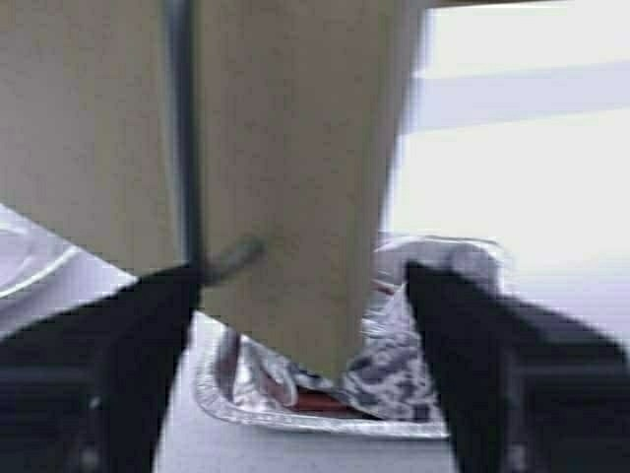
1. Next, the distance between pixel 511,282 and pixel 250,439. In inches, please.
approx 12 inches
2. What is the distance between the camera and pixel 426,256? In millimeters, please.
About 653 millimeters.
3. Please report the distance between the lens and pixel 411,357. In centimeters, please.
Approximately 55 centimeters.
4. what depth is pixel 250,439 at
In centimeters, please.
Maybe 54 centimeters.
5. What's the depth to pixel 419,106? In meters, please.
About 0.91 meters from the camera.
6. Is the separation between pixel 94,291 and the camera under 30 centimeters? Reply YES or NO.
NO
